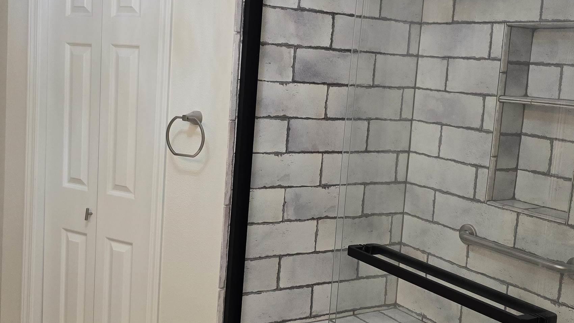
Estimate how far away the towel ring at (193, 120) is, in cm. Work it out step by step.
Opposite edges: (193, 110), (193, 157)
Real size ≈ 16.7 cm
Size in the image = 157 - 110 = 47 px
Focal length ≈ 690 px
Depth = focal length * real size / size in the image = 690 * 16.7 / 47 = 245.2 cm
